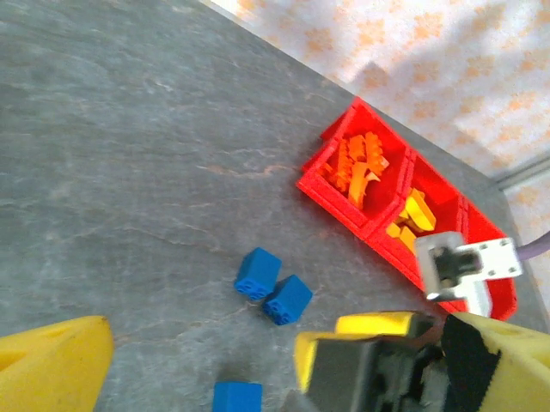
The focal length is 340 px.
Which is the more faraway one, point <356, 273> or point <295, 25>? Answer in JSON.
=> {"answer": "point <295, 25>"}
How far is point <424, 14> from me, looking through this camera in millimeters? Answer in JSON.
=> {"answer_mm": 566}
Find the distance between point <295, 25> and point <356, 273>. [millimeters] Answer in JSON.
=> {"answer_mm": 441}
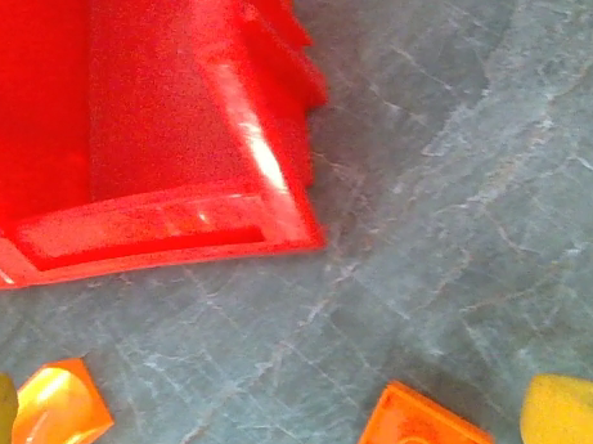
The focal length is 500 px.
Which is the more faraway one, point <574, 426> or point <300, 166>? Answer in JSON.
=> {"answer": "point <300, 166>"}
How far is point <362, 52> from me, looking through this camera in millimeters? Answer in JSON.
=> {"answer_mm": 178}
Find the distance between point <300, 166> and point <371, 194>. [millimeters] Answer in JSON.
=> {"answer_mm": 26}
